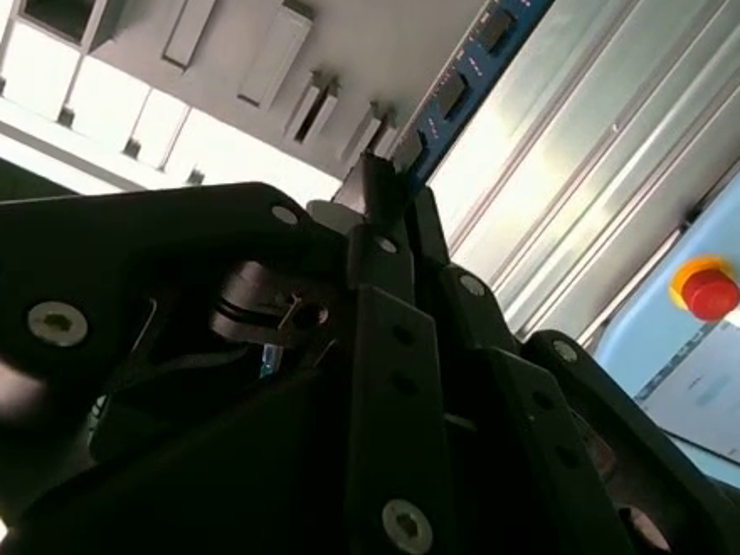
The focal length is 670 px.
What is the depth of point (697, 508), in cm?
9.9
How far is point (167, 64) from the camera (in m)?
0.341
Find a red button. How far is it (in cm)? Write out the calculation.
Location: (710, 291)
Edges: (692, 276), (727, 312)
Span in the image = sqrt((727 - 692)^2 + (312 - 276)^2) = 50 px
Physical span ≈ 2.8 cm
Distance from the camera = focal length * physical span / span in the image = 670 * 2.8 / 50 = 37.5 cm
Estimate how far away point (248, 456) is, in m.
0.074
